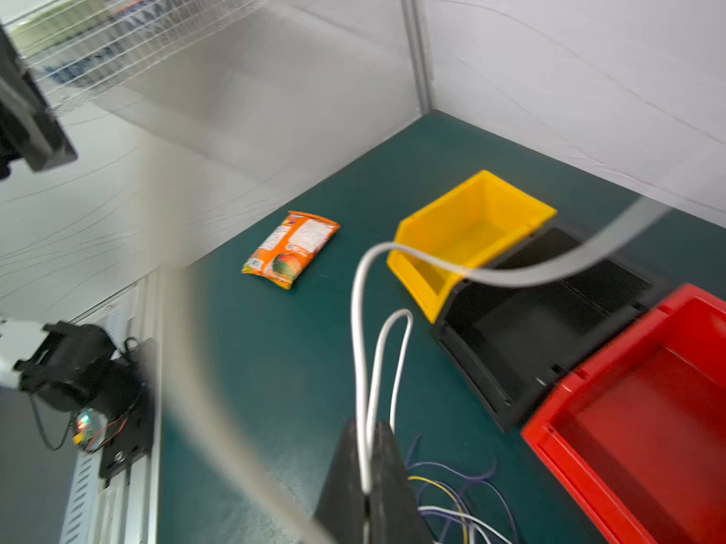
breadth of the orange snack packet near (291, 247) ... 154 millimetres
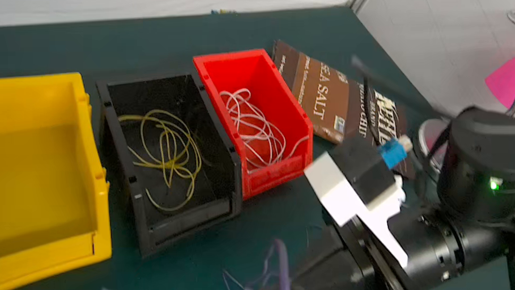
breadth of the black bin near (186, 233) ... 118 millimetres
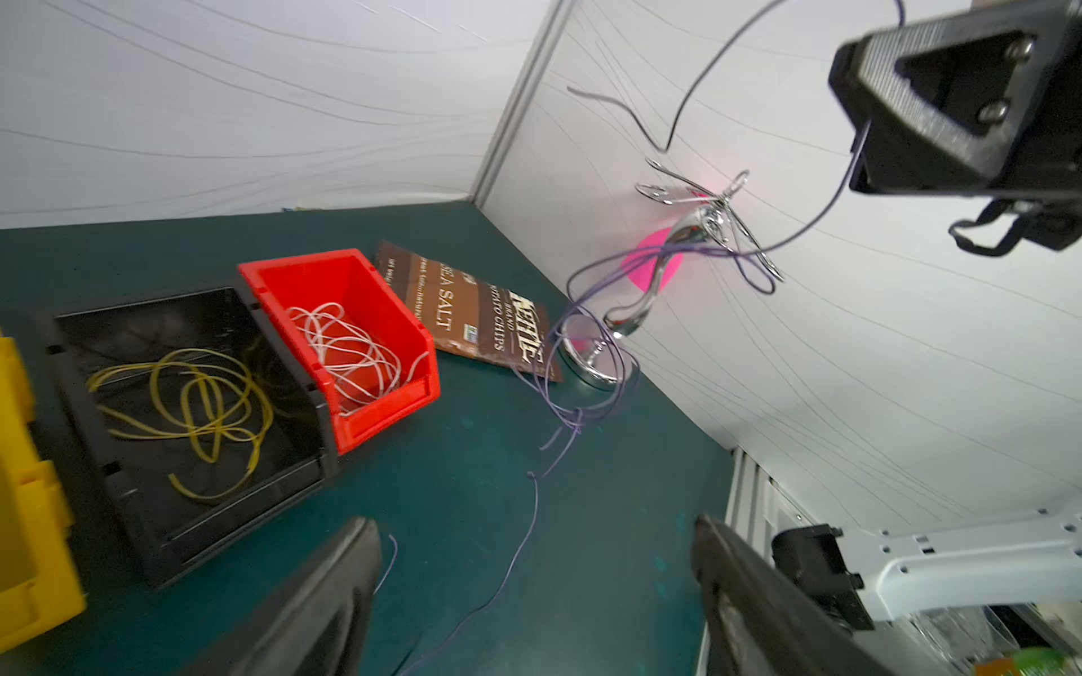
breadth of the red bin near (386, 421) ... 118 millimetres
